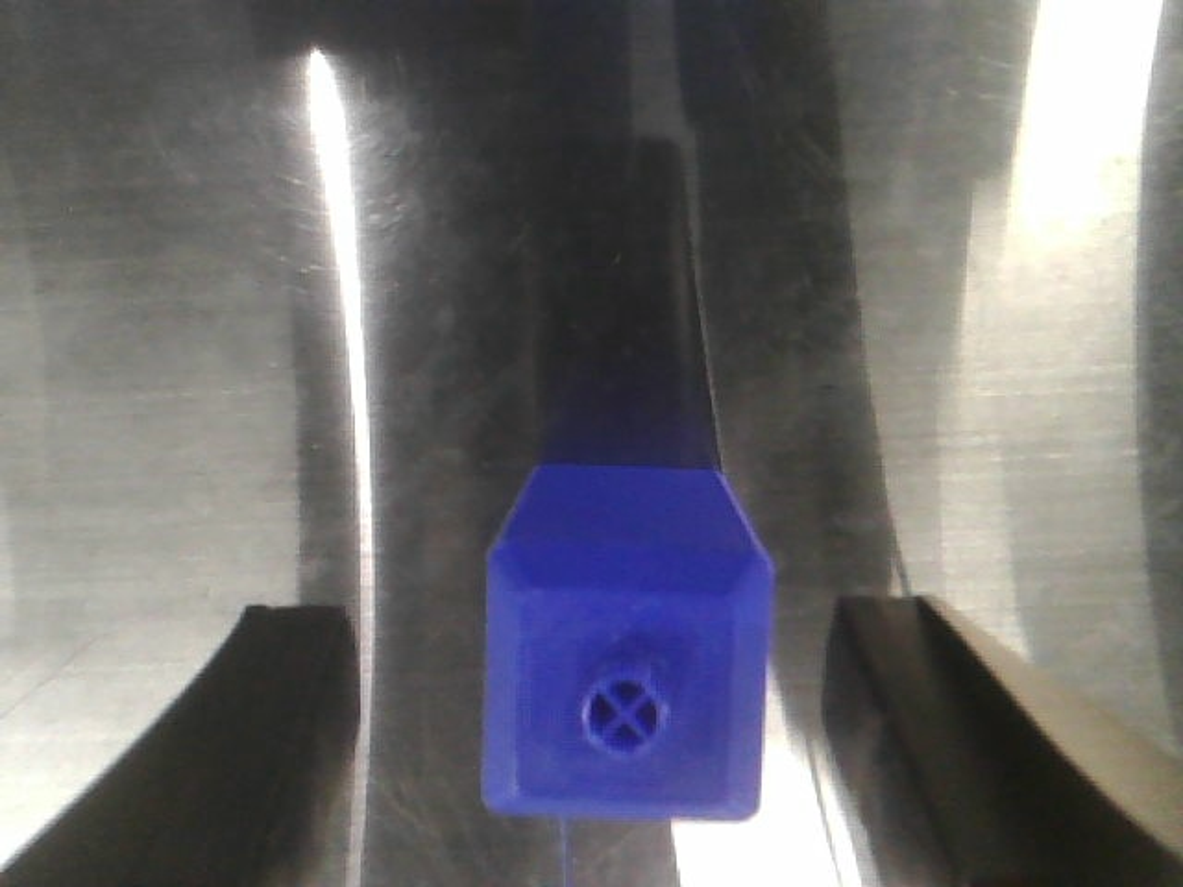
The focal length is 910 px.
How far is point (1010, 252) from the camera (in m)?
0.209
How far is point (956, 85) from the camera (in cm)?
20.5
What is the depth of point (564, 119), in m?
0.209
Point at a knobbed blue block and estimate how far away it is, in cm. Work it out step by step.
Location: (631, 573)
Opposite edges: (486, 638), (767, 646)
Size in the image = √((767 − 486)² + (646 − 638)²) = 281 px
Real size ≈ 4.3 cm
Distance = focal length × real size ÷ size in the image = 910 × 4.3 ÷ 281 = 13.9 cm
